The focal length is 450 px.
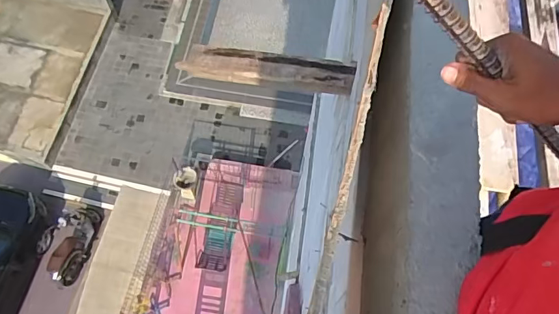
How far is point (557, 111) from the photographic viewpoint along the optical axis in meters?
0.392

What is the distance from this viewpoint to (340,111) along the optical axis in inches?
68.46

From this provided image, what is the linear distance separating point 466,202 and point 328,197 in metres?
1.252

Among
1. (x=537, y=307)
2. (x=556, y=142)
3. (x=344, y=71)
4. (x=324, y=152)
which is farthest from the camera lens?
(x=324, y=152)

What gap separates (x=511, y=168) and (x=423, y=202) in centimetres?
96.8

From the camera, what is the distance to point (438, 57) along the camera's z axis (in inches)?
24.77

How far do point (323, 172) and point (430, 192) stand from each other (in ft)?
4.467

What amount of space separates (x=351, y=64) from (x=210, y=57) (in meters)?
0.504

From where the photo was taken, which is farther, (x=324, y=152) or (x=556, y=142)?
(x=324, y=152)

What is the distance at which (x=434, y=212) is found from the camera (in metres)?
0.552

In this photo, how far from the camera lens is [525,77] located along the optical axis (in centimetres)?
39.5

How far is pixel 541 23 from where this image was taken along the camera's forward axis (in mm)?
1690

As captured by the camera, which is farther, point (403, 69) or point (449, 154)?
point (403, 69)

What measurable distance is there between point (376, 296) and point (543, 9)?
153.9 centimetres

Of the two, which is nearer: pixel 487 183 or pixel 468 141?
pixel 468 141

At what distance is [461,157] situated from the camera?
587 mm

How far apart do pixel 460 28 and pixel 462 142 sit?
255 millimetres

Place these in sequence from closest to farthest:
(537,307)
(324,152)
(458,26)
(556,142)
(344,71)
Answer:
(537,307)
(458,26)
(556,142)
(344,71)
(324,152)

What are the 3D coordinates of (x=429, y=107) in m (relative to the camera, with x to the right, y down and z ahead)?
(0.205, -0.068, 0.617)

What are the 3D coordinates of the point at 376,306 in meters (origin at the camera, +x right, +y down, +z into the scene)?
(0.139, 0.213, 0.641)

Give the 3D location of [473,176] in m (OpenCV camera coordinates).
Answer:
(0.249, 0.025, 0.577)

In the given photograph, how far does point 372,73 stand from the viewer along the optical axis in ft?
2.086

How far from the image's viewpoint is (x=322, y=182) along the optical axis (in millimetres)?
1892
